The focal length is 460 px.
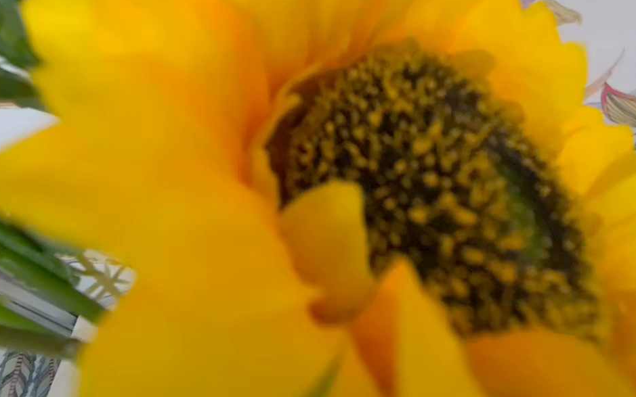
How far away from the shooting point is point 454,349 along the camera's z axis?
0.062 m

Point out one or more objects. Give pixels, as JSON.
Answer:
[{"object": "sunflower", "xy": [426, 184]}]

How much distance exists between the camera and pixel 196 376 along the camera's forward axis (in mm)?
49

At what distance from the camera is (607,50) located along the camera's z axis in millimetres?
276

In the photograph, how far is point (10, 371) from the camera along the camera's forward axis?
0.546 m
